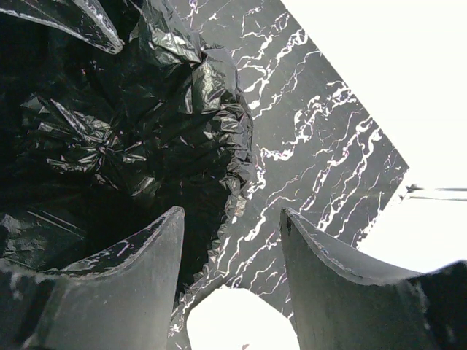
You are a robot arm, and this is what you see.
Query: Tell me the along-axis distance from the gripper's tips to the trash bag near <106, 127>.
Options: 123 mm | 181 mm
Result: 181 mm
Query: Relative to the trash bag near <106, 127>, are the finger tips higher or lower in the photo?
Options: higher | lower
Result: lower
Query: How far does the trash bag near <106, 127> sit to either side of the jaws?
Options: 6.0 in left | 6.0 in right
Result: 6.0 in left
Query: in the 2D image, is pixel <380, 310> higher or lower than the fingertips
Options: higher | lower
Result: lower
